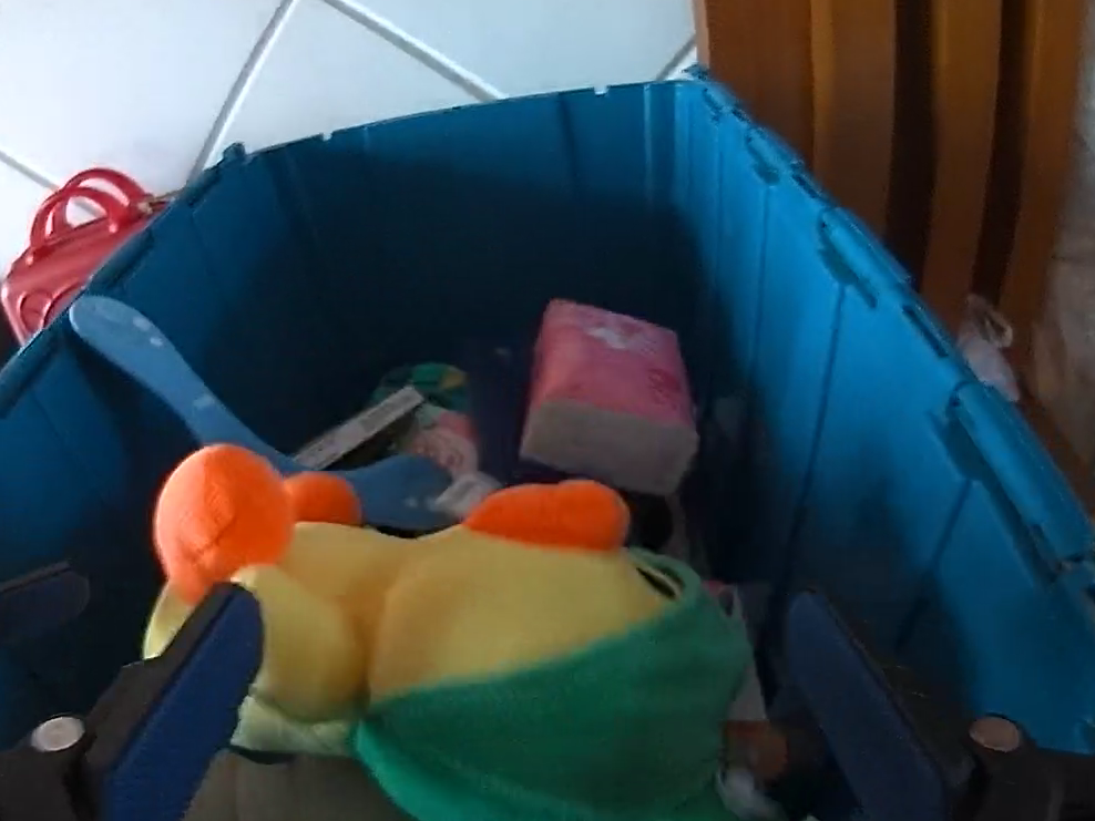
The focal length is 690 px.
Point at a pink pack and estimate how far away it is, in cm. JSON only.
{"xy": [609, 403], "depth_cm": 34.6}
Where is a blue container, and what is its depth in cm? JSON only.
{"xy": [930, 437], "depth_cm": 17.1}
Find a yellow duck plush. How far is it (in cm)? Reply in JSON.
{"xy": [431, 636], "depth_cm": 14.3}
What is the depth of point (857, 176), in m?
0.664
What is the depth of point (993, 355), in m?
0.760
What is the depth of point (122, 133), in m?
0.744
